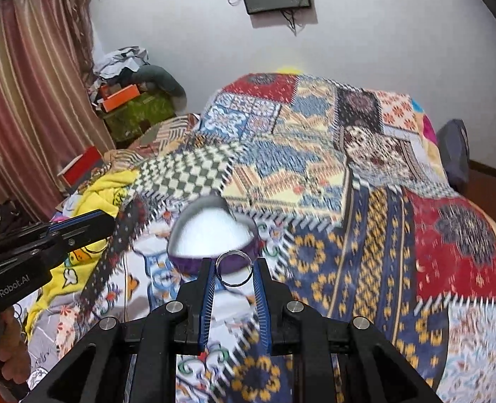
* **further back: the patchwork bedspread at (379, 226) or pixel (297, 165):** pixel (297, 165)
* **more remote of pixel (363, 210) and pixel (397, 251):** pixel (363, 210)
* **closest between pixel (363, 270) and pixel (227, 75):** pixel (363, 270)
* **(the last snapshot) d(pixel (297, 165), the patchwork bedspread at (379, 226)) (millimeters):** 140
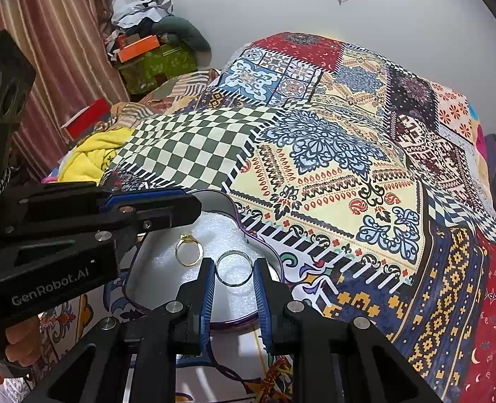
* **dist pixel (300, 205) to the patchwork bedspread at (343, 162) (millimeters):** 58
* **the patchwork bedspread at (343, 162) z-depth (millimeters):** 173
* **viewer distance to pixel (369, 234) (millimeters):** 135
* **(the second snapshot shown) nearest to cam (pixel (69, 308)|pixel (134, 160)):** pixel (69, 308)
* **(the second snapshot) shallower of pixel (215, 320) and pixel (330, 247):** pixel (215, 320)
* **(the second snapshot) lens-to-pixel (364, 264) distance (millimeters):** 126
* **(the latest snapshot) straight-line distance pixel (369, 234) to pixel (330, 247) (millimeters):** 31
